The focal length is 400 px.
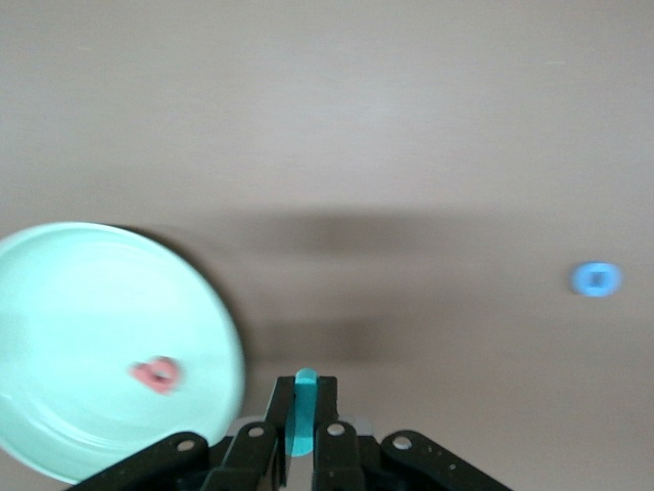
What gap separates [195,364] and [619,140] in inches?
12.76

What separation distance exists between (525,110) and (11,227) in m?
0.36

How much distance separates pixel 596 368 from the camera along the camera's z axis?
286 mm

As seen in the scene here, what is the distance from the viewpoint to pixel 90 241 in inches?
10.39

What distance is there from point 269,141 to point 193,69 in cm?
6.6

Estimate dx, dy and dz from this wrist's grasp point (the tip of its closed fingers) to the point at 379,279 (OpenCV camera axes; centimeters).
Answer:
(4.5, -4.2, 11.2)

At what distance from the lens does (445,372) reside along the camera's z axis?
28.9 cm

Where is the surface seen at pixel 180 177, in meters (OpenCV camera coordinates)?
(-0.101, -0.049, 0.266)

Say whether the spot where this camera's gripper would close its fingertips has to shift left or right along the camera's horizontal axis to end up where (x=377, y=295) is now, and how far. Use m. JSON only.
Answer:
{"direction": "right", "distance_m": 0.044}

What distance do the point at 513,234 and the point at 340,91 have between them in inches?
5.89

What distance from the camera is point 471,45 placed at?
245mm

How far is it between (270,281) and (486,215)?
0.508 feet

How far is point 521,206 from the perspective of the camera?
264 millimetres

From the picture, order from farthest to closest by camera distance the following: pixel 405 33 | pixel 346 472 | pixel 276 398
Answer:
pixel 405 33 > pixel 276 398 > pixel 346 472

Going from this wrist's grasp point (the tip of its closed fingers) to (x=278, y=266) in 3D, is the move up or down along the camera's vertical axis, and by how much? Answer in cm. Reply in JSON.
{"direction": "up", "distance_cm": 5.1}

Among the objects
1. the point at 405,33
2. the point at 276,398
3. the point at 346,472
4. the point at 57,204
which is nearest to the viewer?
the point at 346,472

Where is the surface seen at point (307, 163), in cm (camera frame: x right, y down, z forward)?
(-1.5, -5.7, 26.2)

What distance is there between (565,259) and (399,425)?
6.68 inches

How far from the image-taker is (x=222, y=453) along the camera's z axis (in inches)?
4.45

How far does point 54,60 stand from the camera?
0.830 feet

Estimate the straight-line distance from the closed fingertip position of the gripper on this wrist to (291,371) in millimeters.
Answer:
131

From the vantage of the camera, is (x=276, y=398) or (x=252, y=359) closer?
(x=276, y=398)

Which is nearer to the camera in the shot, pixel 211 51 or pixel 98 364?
pixel 211 51

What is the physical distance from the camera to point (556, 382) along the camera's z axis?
0.29 metres

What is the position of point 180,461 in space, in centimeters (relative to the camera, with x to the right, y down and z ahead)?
(-3.9, 5.5, 10.2)

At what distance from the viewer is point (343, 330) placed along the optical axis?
28.5cm

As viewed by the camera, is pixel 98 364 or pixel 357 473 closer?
pixel 357 473
